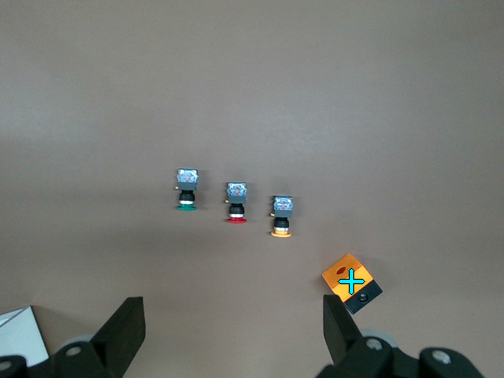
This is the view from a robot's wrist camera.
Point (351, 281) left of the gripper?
no
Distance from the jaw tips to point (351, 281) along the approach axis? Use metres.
0.363
